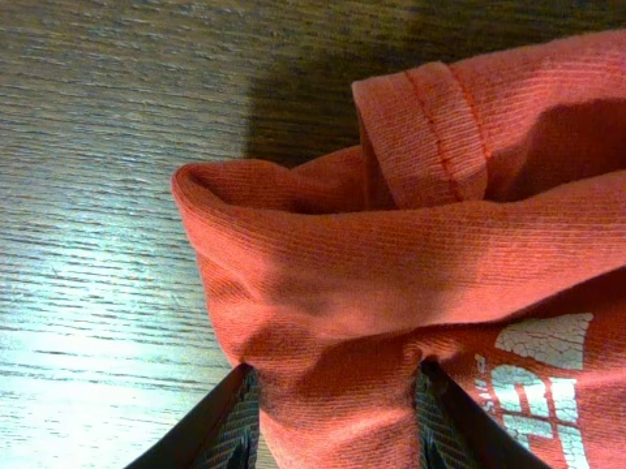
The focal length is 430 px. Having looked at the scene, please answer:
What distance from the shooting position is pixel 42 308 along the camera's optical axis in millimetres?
121

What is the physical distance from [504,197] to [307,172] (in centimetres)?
3.8

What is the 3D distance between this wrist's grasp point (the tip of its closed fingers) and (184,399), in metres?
0.063

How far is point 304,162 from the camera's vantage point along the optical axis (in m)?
0.094

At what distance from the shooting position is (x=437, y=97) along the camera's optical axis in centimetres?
6.8

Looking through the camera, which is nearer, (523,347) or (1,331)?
(523,347)

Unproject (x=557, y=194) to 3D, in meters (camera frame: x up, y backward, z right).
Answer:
(0.007, -0.070, 0.042)

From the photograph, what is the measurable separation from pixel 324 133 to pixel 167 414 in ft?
0.348

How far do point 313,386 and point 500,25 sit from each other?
0.266ft

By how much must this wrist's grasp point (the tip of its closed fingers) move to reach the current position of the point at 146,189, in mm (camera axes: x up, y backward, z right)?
(44, -5, -43)

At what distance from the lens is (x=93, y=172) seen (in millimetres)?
99

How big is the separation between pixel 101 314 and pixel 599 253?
0.120 meters

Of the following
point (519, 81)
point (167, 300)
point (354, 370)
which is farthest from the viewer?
point (167, 300)

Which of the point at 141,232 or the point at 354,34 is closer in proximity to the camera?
the point at 354,34

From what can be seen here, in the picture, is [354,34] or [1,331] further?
[1,331]

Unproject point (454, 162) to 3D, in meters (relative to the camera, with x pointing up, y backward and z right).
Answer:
(0.012, -0.070, 0.024)

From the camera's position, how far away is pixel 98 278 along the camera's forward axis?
11.4 centimetres

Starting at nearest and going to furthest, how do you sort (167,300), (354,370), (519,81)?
(519,81), (354,370), (167,300)

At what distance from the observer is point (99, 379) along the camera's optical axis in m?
0.133

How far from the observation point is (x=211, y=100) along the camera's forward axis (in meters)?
0.090

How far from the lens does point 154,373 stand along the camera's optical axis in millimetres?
130

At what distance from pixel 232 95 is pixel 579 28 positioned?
6.9 cm

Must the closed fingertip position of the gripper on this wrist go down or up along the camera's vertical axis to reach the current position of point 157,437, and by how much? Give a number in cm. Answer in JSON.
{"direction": "down", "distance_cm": 3.5}

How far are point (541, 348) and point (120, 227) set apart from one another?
0.321 feet

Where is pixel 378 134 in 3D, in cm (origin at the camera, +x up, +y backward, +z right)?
(1.7, -7.0, 1.1)

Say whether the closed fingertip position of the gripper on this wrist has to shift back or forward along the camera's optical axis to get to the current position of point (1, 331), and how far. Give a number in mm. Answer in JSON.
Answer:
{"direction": "forward", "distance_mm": 31}

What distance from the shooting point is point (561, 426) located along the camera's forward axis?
8.1 cm
